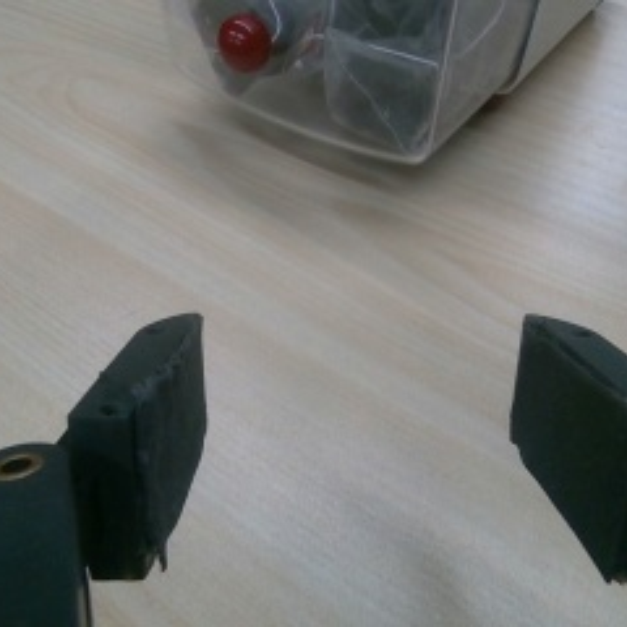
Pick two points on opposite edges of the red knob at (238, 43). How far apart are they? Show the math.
Actual span ~ 1.6 cm
Opposite edges: (218, 43), (270, 43)
Apparent span = 270 - 218 = 52 px
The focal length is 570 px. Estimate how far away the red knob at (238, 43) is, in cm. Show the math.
Distance = focal length * actual span / apparent span = 570 * 1.6 / 52 = 17.5 cm
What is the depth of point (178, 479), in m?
0.083
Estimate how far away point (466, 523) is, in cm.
14.2
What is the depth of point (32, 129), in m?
0.249
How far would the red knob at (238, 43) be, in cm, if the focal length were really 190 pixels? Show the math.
Distance = focal length * actual span / apparent span = 190 * 1.6 / 52 = 5.8 cm
